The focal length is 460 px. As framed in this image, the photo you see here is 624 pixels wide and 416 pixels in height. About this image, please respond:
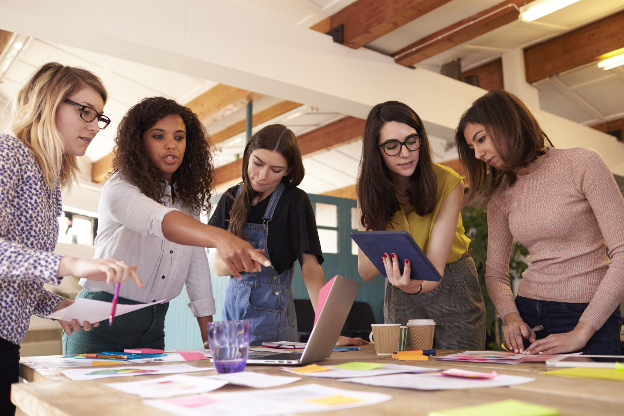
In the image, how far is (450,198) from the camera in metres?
1.68

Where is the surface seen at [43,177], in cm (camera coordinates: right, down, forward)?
(-69, -8, 118)

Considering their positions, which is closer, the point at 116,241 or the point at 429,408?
the point at 429,408

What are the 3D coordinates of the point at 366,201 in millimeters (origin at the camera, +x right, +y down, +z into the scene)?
(205, -24, 1729)

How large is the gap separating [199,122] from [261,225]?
53 cm

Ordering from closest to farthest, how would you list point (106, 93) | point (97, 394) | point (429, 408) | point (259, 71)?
point (429, 408) → point (97, 394) → point (106, 93) → point (259, 71)

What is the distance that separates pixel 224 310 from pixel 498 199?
1.14 m

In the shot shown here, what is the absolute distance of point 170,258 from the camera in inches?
64.2

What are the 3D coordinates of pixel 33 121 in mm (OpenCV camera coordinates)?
(-730, -227, 1213)

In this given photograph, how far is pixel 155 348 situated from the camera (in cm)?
157

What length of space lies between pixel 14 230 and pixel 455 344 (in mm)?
1364

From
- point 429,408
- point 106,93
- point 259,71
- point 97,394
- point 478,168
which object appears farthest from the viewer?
point 259,71

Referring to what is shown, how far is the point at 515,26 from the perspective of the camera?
4.88 m

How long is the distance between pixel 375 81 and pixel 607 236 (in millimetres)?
3166

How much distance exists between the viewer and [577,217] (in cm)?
146

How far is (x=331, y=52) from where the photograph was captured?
400 cm

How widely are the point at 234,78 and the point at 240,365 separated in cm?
297

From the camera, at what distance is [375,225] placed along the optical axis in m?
1.71

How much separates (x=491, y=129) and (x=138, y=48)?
2426 mm

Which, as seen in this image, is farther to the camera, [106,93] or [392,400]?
[106,93]

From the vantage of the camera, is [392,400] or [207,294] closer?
[392,400]

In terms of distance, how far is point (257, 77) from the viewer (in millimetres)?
3518

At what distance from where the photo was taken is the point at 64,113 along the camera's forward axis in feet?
4.25
